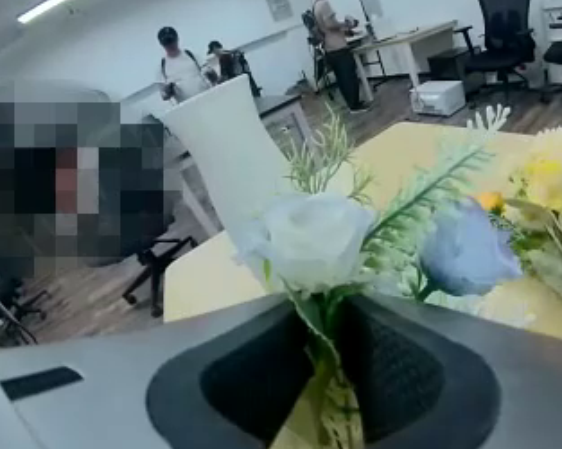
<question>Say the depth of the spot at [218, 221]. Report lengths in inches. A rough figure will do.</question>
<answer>Around 103 inches.</answer>
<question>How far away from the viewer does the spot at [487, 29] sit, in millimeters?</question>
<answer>I'd estimate 1693 millimeters.</answer>
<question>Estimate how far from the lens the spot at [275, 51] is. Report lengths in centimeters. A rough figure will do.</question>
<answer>Somewhere near 511 centimeters.</answer>
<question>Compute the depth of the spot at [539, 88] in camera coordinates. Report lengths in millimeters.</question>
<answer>That's 1678 millimeters.</answer>
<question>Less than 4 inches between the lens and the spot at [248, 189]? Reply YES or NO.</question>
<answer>NO</answer>
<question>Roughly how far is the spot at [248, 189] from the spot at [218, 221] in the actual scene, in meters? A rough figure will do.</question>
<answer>Straight line: 2.45 meters.</answer>
